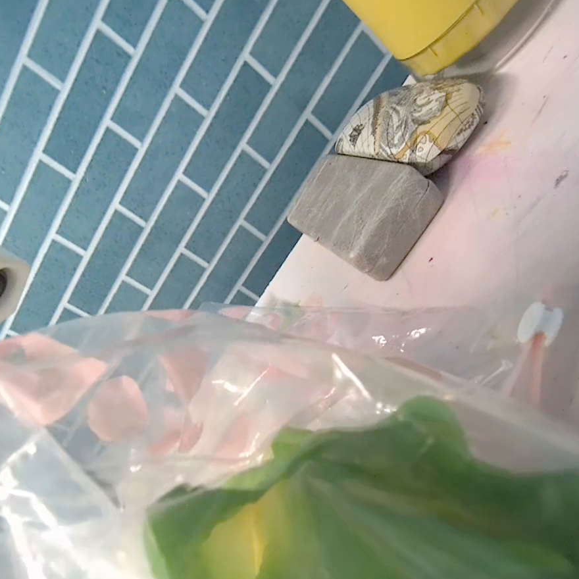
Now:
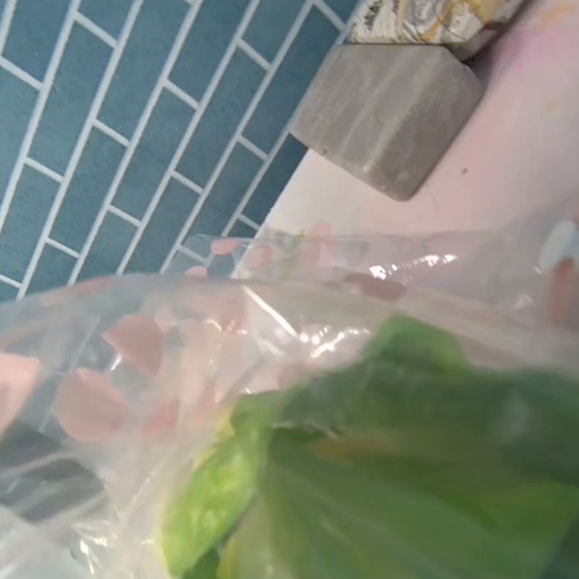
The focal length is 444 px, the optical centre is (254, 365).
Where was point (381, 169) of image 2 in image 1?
[364, 255]
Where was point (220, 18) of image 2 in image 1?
[229, 128]
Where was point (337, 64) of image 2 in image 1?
[327, 170]
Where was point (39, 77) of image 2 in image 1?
[73, 170]
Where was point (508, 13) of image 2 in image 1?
[460, 143]
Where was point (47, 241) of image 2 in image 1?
[66, 306]
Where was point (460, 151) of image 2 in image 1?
[428, 244]
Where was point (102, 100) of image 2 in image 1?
[125, 189]
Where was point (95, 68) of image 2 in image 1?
[121, 164]
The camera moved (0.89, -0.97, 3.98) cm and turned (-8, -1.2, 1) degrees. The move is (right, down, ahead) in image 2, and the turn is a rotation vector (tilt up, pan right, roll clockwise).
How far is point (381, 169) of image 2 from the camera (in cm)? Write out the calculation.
Same point in image 1: (364, 255)
Lens distortion: small, but non-square pixels can throw off triangulation
Depth ~ 24.5 cm
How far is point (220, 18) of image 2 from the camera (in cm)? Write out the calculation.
Same point in image 1: (229, 128)
Lens distortion: small, but non-square pixels can throw off triangulation
Depth ~ 39.5 cm
